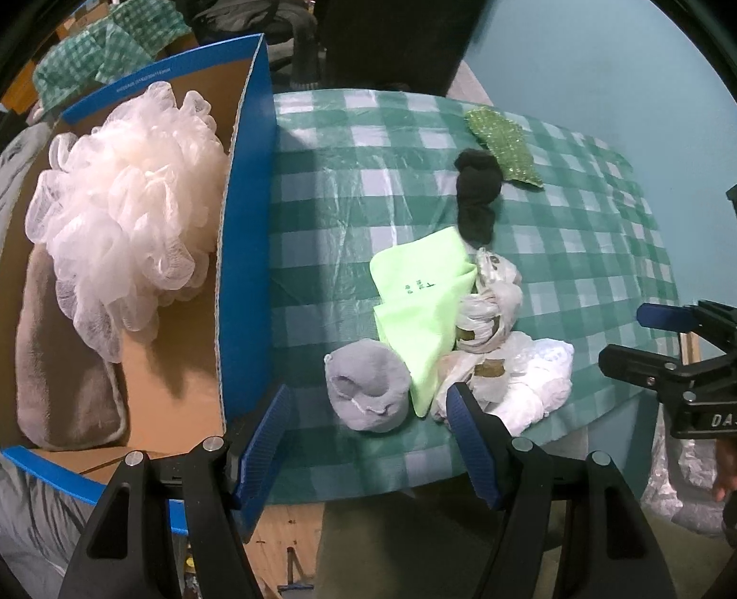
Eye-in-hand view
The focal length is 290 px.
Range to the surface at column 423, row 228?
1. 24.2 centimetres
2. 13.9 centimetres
1
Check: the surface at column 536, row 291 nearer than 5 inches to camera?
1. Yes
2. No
2
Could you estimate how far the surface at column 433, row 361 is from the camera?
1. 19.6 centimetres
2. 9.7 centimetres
1
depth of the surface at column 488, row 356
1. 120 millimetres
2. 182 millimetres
2
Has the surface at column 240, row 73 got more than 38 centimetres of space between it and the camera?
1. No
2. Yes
1
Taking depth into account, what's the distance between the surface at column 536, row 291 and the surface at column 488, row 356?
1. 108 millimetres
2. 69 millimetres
1
